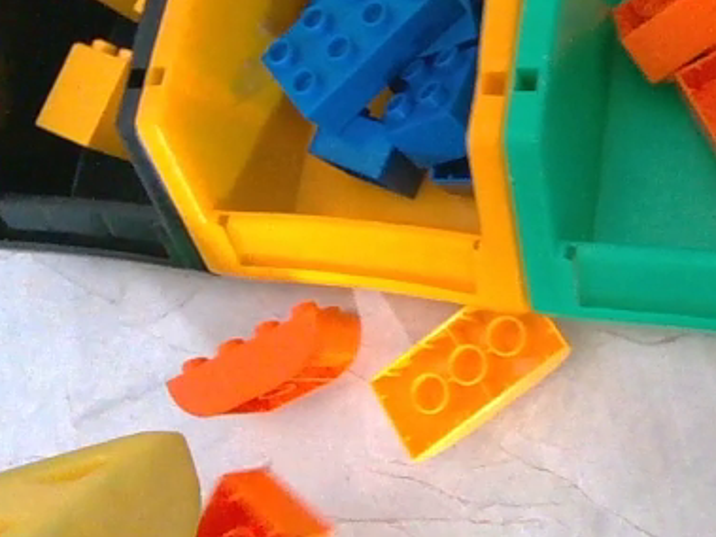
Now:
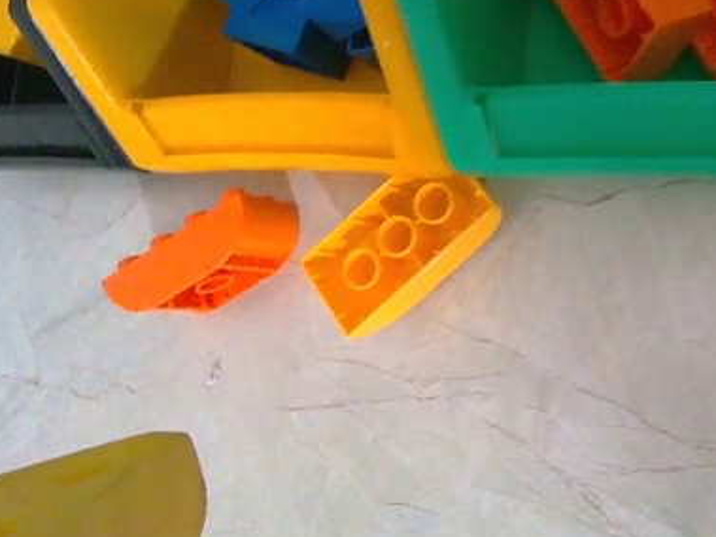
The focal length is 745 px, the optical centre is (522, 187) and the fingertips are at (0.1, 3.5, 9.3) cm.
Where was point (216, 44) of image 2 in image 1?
[293, 155]
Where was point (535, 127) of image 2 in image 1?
[617, 281]
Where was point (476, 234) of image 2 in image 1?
[544, 368]
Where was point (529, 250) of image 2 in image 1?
[590, 383]
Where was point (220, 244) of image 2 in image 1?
[292, 359]
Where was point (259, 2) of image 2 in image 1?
[347, 125]
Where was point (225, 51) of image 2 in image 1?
[299, 160]
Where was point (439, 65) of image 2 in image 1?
[536, 220]
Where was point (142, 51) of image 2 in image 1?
[230, 164]
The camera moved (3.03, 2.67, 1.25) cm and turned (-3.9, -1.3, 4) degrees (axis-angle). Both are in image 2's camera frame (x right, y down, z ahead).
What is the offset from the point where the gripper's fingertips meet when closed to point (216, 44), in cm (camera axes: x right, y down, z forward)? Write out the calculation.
Match in image 1: (293, 155)
Lens distortion: small
Without the rotation = (293, 155) rotated by (3.9, 1.3, -4) degrees = (307, 120)
Shift in x = 307 − 216 = 91 px
Pixels from centre = 307 − 522 = -215 px
Depth = (focal length × move right − pixels from centre × move ahead) / shift = (745 × 3.03 − (-215) × 1.25) / 91 = (2257.35 − (-268.75)) / 91 = 2526.1 / 91 = 27.8 cm
Right of the camera = (x − centre x) × depth / focal length = (216 − 522) × 27.8 / 745 = -11.4 cm
Down from the camera = (y − centre y) × depth / focal length = (44 − 187) × 27.8 / 745 = -5.3 cm
Offset = (right, down, depth) − fingertips = (-11.4, -5.3, 27.8) − (0.1, 3.5, 9.3) = (-11.5, -8.8, 18.5) cm
Would closing now pinch that exact spot? no
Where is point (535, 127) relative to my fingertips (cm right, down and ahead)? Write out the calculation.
Match in image 1: (617, 281)
Lens distortion: small
Without the rotation = (617, 281) rotated by (3.9, 1.3, -4) degrees = (638, 223)
Shift in x = 638 − 535 = 103 px
Pixels from centre = 638 − 522 = 116 px
Depth = (focal length × move right − pixels from centre × move ahead) / shift = (745 × 3.03 − 116 × 1.25) / 103 = (2257.35 − 145) / 103 = 2112.35 / 103 = 20.5 cm
Right of the camera = (x − centre x) × depth / focal length = (535 − 522) × 20.5 / 745 = 0.4 cm
Down from the camera = (y − centre y) × depth / focal length = (127 − 187) × 20.5 / 745 = -1.7 cm
Offset = (right, down, depth) − fingertips = (0.4, -1.7, 20.5) − (0.1, 3.5, 9.3) = (0.3, -5.2, 11.2) cm
Would closing now pinch that exact spot? no
